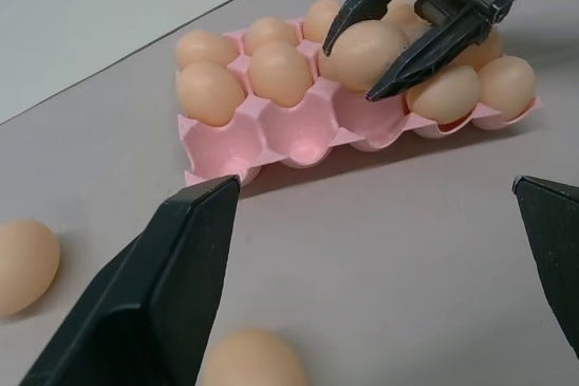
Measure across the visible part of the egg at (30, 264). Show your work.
Real size ≈ 4.1 cm
Endpoints: (30, 219), (30, 305)
Apparent size = 305 - 219 = 86 px
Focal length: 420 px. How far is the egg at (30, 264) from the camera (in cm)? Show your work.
Depth = focal length · real size / apparent size = 420 · 4.1 / 86 = 20.0 cm
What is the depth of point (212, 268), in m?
0.082
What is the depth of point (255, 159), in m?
0.249
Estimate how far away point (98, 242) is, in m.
0.228
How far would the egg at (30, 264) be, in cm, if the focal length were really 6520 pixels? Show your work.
Depth = focal length · real size / apparent size = 6520 · 4.1 / 86 = 310.8 cm
